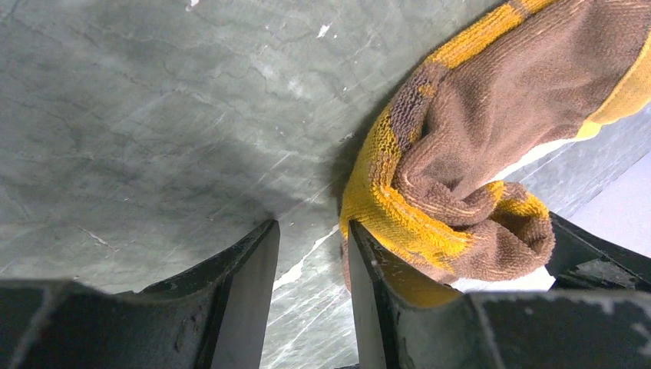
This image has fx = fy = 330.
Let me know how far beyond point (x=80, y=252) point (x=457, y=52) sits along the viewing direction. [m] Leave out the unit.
0.021
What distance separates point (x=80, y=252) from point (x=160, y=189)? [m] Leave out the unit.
0.033
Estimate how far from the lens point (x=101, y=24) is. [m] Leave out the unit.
0.072
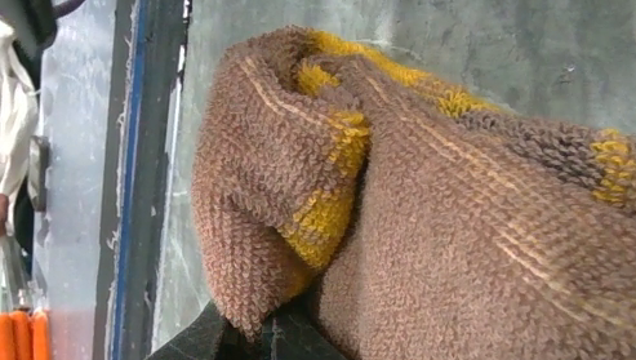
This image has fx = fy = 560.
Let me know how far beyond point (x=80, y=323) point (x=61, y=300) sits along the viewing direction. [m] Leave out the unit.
0.090
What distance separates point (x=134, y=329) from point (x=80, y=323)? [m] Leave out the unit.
0.144
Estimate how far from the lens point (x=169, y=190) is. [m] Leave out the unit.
0.252
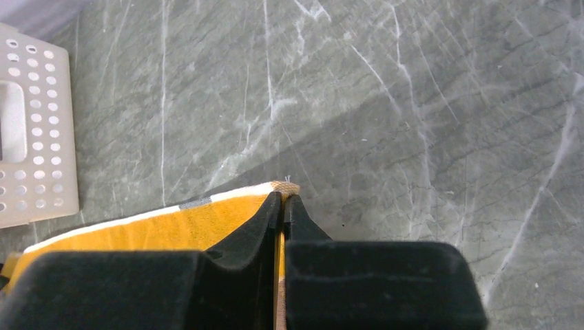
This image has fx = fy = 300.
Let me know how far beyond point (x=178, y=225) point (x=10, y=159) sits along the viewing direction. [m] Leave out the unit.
0.041
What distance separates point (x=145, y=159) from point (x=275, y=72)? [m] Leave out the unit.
0.158
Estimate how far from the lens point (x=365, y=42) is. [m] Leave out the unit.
0.192
